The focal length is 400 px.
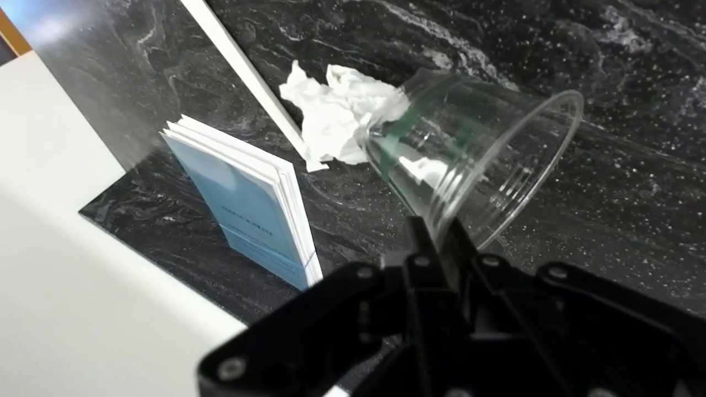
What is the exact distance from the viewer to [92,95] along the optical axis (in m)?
0.526

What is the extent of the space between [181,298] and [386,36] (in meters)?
0.514

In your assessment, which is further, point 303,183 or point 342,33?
point 303,183

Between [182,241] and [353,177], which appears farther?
[182,241]

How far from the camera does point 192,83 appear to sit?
0.360 meters

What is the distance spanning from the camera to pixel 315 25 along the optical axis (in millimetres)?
235

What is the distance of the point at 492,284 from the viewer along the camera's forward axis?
4.48 inches

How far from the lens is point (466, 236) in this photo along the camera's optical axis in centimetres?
14.9

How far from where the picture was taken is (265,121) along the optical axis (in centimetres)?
34.1

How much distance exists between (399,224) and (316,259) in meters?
0.184

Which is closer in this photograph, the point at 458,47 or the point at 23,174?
the point at 458,47

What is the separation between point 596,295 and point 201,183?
1.415ft

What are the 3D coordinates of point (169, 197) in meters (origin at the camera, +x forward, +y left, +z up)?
(0.654, 0.302, 0.003)

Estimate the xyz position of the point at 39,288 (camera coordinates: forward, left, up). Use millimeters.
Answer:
(604, 472, -132)

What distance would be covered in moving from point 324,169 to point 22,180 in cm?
64.2

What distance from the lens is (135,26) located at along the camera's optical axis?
0.346 metres

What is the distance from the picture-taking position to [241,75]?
0.293 metres
